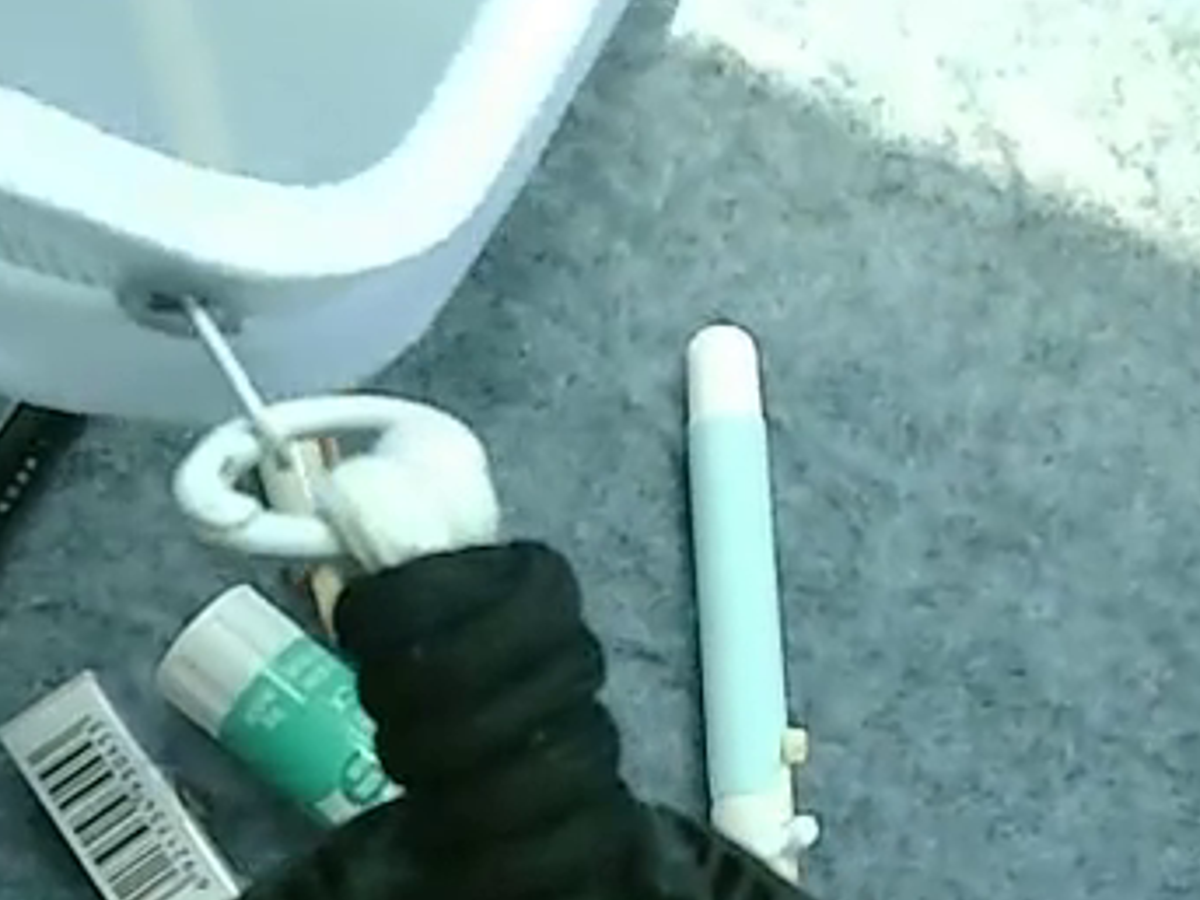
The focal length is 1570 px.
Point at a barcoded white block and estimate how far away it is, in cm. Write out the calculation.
Location: (120, 814)
Endpoints: (70, 849), (168, 781)
Span in pixels = √((168 − 70)² + (849 − 781)²) = 119 px
Physical span ≈ 1.6 cm
Distance from the camera = focal length × physical span / span in pixels = 1570 × 1.6 / 119 = 21.1 cm
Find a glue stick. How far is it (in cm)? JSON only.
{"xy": [281, 705], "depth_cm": 21.9}
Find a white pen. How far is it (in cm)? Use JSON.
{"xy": [732, 586], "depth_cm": 23.5}
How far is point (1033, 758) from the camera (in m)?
0.241
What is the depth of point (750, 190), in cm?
25.6
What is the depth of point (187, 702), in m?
0.223
